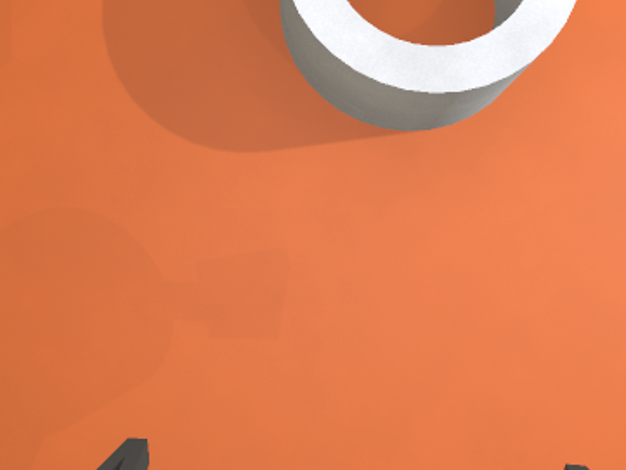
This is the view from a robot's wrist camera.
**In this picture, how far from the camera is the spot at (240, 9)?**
About 286 mm.

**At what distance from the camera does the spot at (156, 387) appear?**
The depth is 265 mm.

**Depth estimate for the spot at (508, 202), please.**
The spot at (508, 202) sits about 282 mm away.

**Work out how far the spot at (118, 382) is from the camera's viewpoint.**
Close to 264 mm.

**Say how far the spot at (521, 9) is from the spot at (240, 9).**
Around 115 mm.

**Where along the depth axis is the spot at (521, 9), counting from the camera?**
The spot at (521, 9) sits about 241 mm away.

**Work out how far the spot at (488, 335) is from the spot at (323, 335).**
Straight line: 68 mm.

